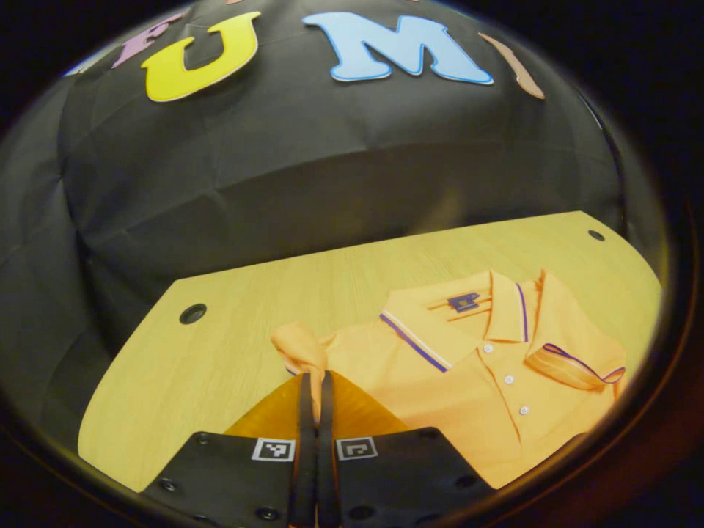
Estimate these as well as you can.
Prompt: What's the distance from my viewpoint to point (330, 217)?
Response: Approx. 43.1cm.

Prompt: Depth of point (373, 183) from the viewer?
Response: Approx. 40.4cm.

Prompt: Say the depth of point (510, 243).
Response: Approx. 36.0cm.

